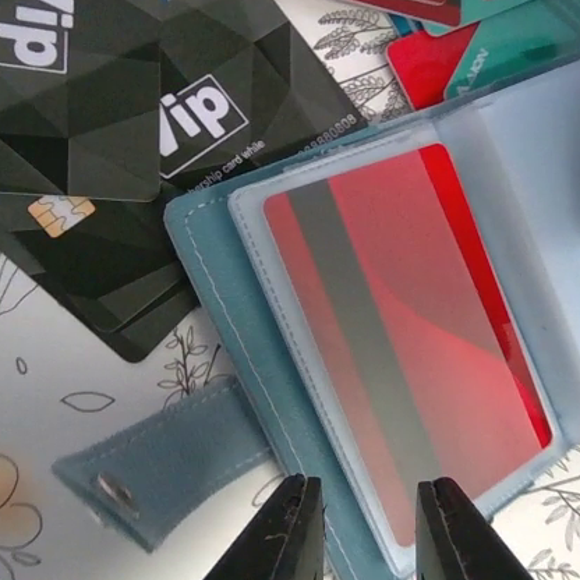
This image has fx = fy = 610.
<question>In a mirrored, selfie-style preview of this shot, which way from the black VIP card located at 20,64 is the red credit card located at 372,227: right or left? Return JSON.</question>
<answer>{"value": "left"}</answer>
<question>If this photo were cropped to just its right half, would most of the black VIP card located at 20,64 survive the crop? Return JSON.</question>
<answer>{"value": "no"}</answer>
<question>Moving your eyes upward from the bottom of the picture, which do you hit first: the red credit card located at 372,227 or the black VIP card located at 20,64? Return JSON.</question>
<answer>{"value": "the red credit card"}</answer>
